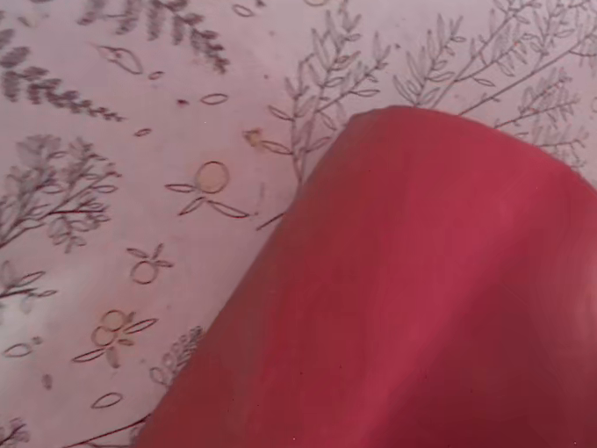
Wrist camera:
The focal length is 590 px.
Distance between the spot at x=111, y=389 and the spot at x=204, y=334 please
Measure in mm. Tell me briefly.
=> About 25 mm apart.
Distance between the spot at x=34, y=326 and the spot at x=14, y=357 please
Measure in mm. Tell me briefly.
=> About 8 mm apart.
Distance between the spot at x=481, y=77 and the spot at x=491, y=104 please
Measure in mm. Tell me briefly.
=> About 10 mm apart.
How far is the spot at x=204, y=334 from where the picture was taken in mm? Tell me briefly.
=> 166 mm from the camera.
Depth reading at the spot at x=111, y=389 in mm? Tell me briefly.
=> Roughly 159 mm.
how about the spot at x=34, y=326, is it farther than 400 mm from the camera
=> No.
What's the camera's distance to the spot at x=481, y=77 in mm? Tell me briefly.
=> Close to 194 mm.
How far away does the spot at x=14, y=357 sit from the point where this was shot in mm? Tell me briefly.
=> Approximately 149 mm.
